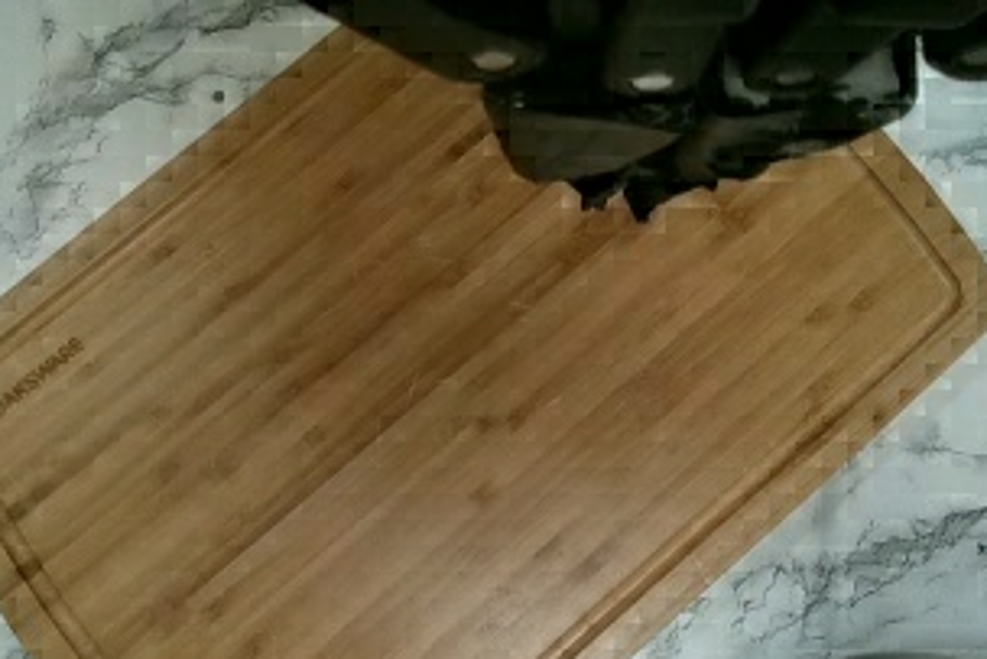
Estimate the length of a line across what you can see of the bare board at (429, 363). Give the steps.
True size: about 29.6 cm
Edge pixels: (228, 119), (654, 635)
Size in pixels = sqrt((654 - 228)^2 + (635 - 119)^2) = 669 px
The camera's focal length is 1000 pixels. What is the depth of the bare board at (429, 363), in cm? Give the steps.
Distance from the camera = focal length * true size / size in pixels = 1000 * 29.6 / 669 = 44.2 cm
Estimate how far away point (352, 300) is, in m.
0.440
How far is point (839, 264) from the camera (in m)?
0.433
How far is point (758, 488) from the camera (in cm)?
41.9
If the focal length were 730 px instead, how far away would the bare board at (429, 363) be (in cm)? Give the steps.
Distance from the camera = focal length * true size / size in pixels = 730 * 29.6 / 669 = 32.3 cm
